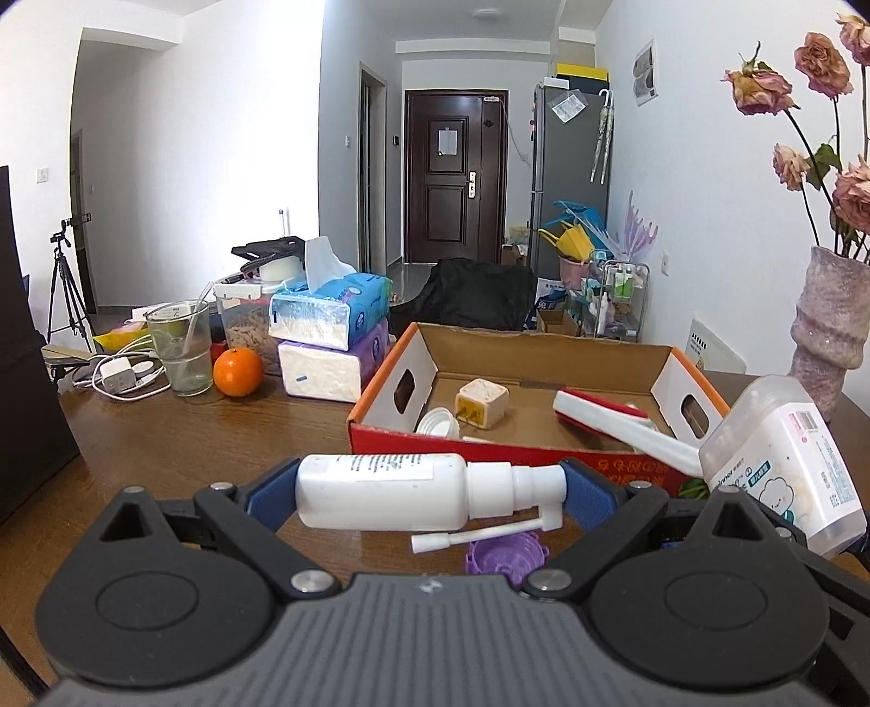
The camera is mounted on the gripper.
Q: Camera-frame coordinates of the white spray bottle (x right, y up, z backward), in centimetres?
A: [-1.3, -4.2, -12.6]
Q: Locate the cream cube plug in 3D relative to the camera. Output x, y, z in centimetres, where the axes are x right, y up, z backward.
A: [4.7, -3.9, -39.1]
